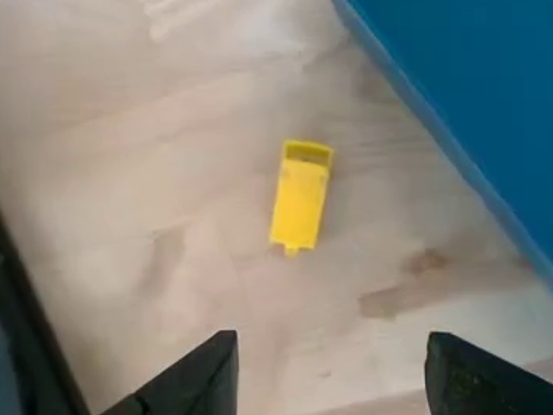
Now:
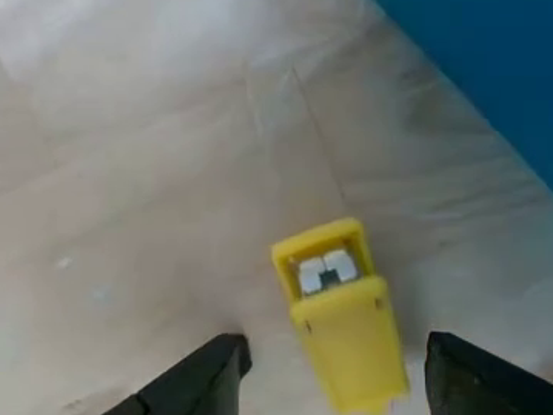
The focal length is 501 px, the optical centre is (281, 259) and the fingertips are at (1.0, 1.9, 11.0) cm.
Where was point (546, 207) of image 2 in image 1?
[433, 153]
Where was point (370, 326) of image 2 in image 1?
[314, 190]
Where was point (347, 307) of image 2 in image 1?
[308, 174]
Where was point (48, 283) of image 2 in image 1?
[154, 157]
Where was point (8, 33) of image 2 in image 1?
[159, 19]
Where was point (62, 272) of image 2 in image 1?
[163, 152]
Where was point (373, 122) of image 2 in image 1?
[339, 92]
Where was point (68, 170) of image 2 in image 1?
[175, 96]
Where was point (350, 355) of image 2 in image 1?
[299, 201]
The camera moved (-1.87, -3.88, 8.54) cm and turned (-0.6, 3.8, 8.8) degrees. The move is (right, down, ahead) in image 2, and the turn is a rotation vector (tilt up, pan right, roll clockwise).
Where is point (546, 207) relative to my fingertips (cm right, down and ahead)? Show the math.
Same point in image 1: (433, 153)
Lens distortion: small
Without the rotation = (433, 153) rotated by (0.6, -3.8, -8.8) degrees = (380, 130)
Disparity in x = 380 − 546 = -166 px
Pixels from centre = 380 − 281 = 99 px
Depth = (focal length × move right − pixels from centre × move ahead) / disparity = (501 × (-1.87) − 99 × 8.54) / (-166) = (-936.87 − 845.46) / (-166) = -1782.33 / (-166) = 10.7 cm
Right of the camera = (x − centre x) × depth / focal length = (546 − 281) × 10.7 / 501 = 5.7 cm
Down from the camera = (y − centre y) × depth / focal length = (207 − 259) × 10.7 / 501 = -1.1 cm
Offset = (right, down, depth) − fingertips = (5.7, -1.1, 10.7) − (1.0, 1.9, 11.0) = (4.7, -3.0, -0.3) cm
If I closed now, would that point be between the fingertips? no
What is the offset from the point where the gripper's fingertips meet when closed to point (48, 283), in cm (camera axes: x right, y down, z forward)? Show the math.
Same point in image 1: (154, 157)
Lens distortion: small
Without the rotation = (154, 157) rotated by (0.6, -3.8, -8.8) degrees = (103, 173)
Disparity in y = 173 − 283 = -110 px
Pixels from centre = 173 − 259 = -86 px
Depth = (focal length × move down − pixels from centre × move ahead) / disparity = (501 × (-3.88) − (-86) × 8.54) / (-110) = (-1943.88 − (-734.44)) / (-110) = -1209.44 / (-110) = 11.0 cm
Right of the camera = (x − centre x) × depth / focal length = (48 − 281) × 11.0 / 501 = -5.1 cm
Down from the camera = (y − centre y) × depth / focal length = (283 − 259) × 11.0 / 501 = 0.5 cm
Offset = (right, down, depth) − fingertips = (-5.1, 0.5, 11.0) − (1.0, 1.9, 11.0) = (-6.1, -1.4, 0.0) cm
If I closed now, would that point be between the fingertips? no
